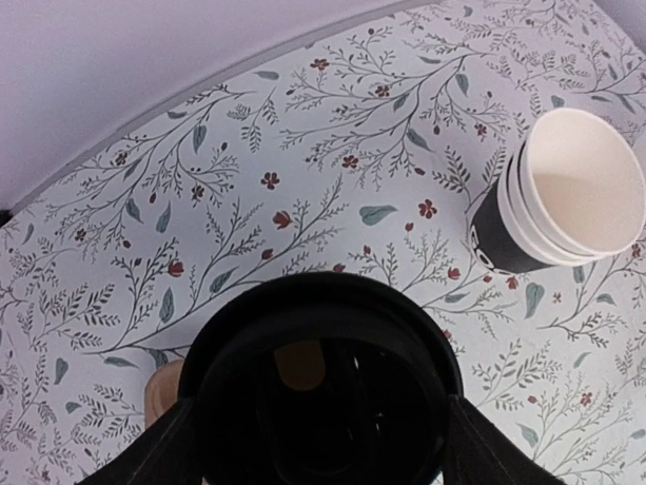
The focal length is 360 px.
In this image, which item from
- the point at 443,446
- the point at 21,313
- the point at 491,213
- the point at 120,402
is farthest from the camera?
the point at 21,313

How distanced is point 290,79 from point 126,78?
0.176 metres

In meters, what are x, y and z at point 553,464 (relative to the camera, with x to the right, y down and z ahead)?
(0.208, 0.200, 0.235)

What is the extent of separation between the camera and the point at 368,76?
345 mm

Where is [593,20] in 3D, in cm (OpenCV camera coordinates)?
(41.6, -33.7, 36.7)

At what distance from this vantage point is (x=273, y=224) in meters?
0.308

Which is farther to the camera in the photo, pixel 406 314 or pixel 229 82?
pixel 229 82

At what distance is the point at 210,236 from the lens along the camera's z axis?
1.015 feet

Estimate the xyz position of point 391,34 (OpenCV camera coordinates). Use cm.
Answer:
(7.9, -23.9, 36.2)

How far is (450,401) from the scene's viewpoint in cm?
8.8

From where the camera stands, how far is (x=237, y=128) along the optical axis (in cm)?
33.8

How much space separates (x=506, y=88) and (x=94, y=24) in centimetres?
42.0

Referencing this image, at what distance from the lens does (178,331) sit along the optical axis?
0.947ft

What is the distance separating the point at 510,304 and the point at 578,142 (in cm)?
15.2

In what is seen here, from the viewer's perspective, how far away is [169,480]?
0.223ft

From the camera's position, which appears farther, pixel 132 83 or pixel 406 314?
pixel 132 83

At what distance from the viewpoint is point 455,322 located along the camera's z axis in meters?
0.277

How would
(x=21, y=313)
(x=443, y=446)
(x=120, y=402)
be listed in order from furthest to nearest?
(x=21, y=313), (x=120, y=402), (x=443, y=446)

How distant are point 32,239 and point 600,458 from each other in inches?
25.41

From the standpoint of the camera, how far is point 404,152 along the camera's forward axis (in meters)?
0.319

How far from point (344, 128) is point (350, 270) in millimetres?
136

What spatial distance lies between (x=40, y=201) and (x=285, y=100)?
1.029 ft

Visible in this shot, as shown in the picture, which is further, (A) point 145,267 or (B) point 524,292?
(A) point 145,267
